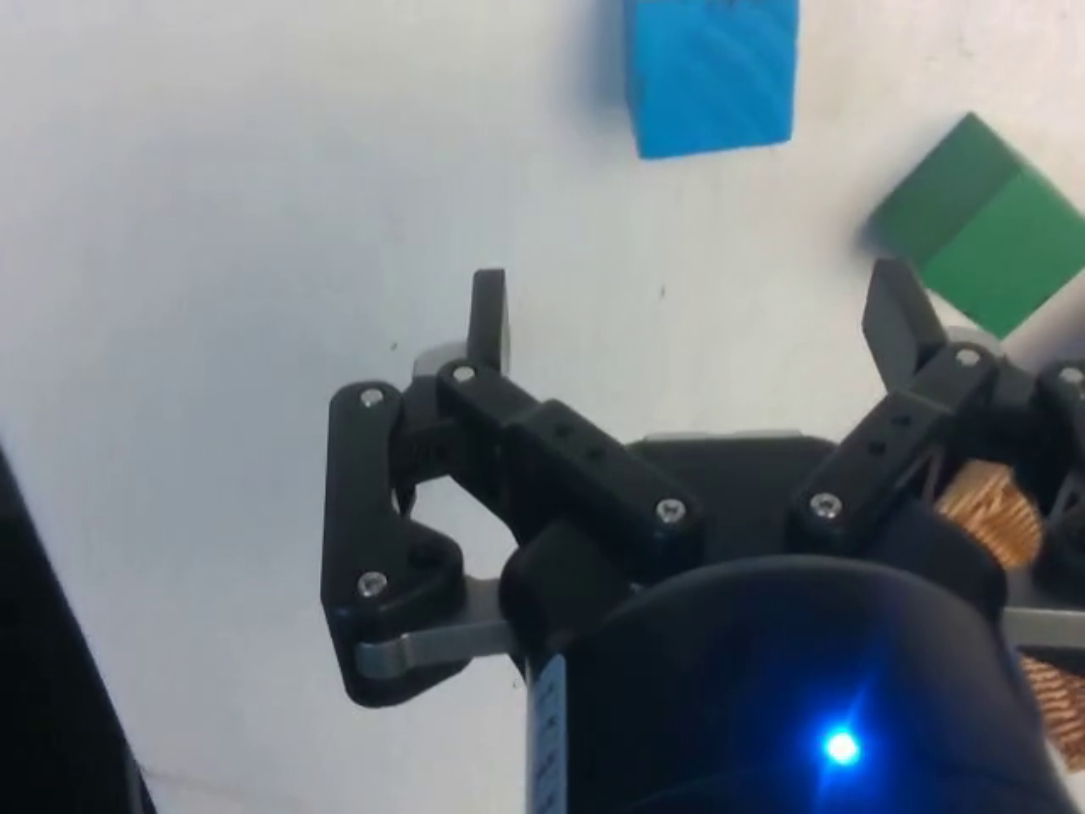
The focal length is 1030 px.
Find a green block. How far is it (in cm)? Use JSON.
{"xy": [984, 229], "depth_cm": 35.4}
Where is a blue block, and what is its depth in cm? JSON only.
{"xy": [712, 73], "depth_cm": 31.3}
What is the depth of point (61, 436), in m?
0.46
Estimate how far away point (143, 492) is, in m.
0.48
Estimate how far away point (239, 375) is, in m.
0.44
